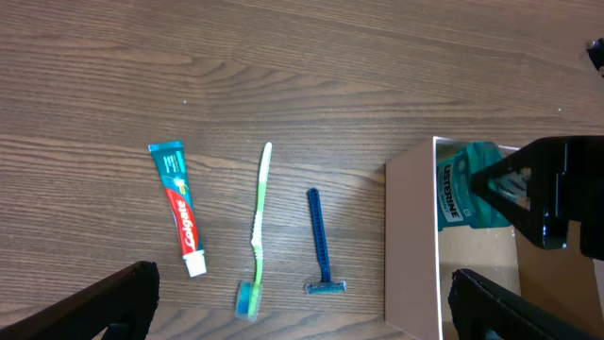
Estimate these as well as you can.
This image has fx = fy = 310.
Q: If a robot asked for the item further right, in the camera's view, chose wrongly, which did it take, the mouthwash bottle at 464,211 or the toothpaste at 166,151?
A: The toothpaste
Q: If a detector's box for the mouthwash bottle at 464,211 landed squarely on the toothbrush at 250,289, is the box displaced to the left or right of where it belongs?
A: Left
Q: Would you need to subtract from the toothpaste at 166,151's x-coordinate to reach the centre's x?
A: No
